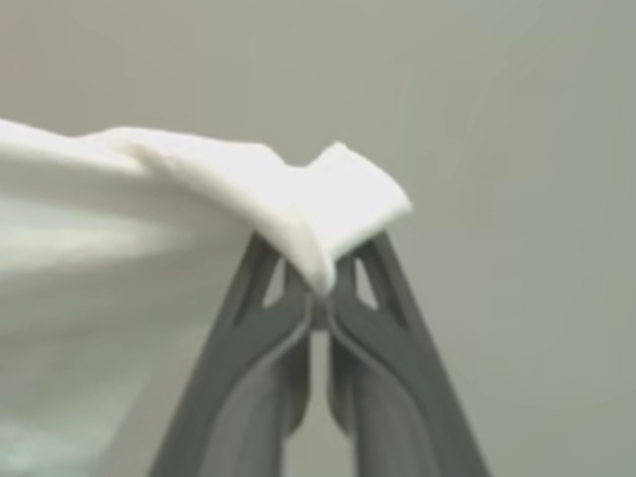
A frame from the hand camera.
Which one's further back, the spot at pixel (71, 30) or the spot at pixel (555, 474)? The spot at pixel (555, 474).
The spot at pixel (464, 137) — depth? About 0.291 meters.
Judging from the image, how far is the spot at pixel (407, 74) from the spot at pixel (555, 474)? About 0.203 meters.
Check whether the distance from the camera to the spot at pixel (222, 42) is below 0.7 meters. Answer yes or no. Yes.
How far is the spot at pixel (71, 30) away from the spot at pixel (592, 48)? About 0.199 meters.
